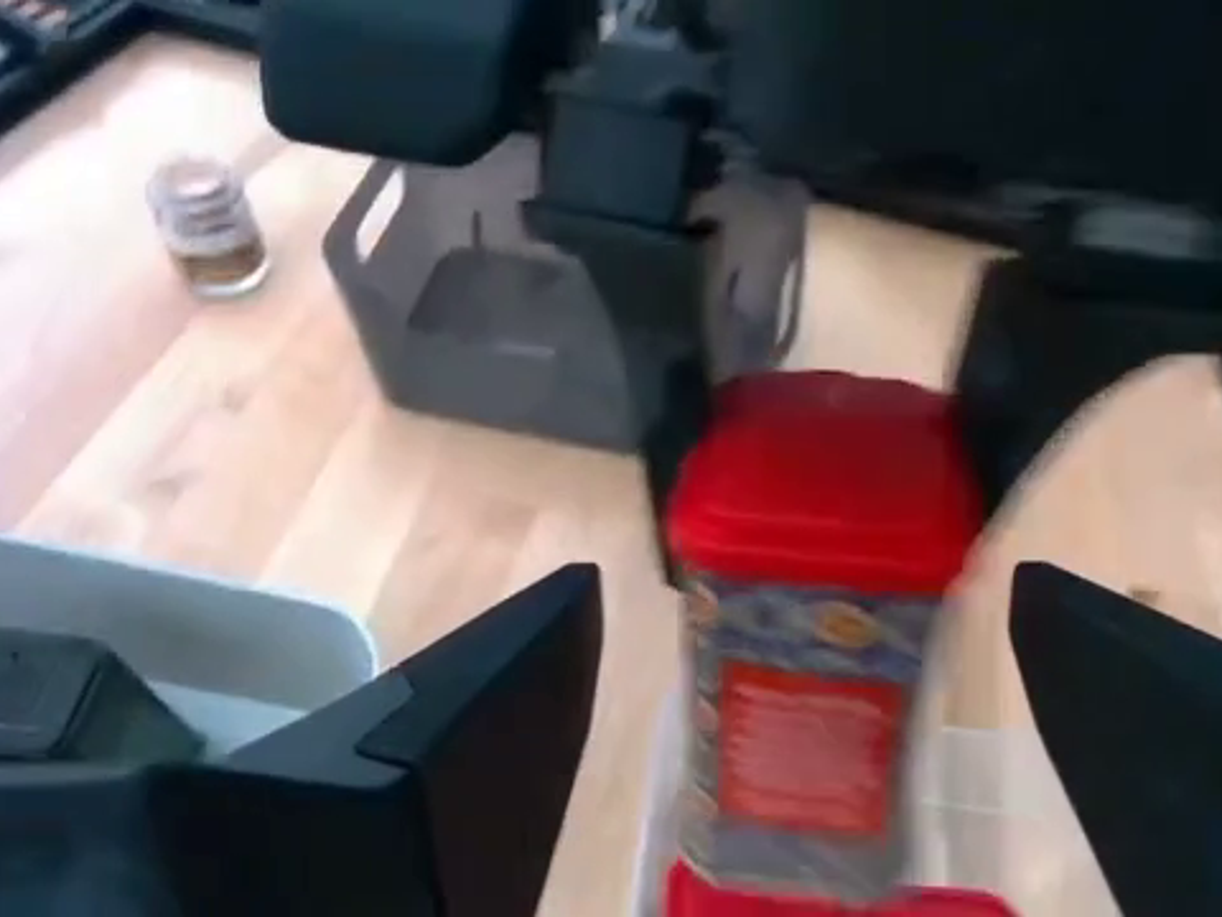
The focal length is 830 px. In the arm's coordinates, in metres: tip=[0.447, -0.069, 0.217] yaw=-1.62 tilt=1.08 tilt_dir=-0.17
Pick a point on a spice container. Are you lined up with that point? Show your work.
Spice container: pixel (815, 612)
Where the gripper would land, going straight down: (754, 699)
Error right in the picture: about 0.006 m
Error up in the picture: about 0.007 m
Picture right, in the arm's axes = (cos(yaw), sin(yaw)) = (cos(-1.62), sin(-1.62)) = (-0.049, -0.999)
Picture up, in the arm's axes = (-sin(yaw), cos(yaw)) = (0.999, -0.049)
Move = error right * picture right + error up * picture up = 0.006 * (-0.049, -0.999) + 0.007 * (0.999, -0.049) = (0.007, -0.006) m
Target = tip + move = (0.447, -0.069) + (0.007, -0.006) = (0.454, -0.075) m
Distance to move = sqrt(0.007^2 + (-0.006)^2) = 0.009 m
Lined up (within 0.02 m)? 0.009 < 0.02, so yes
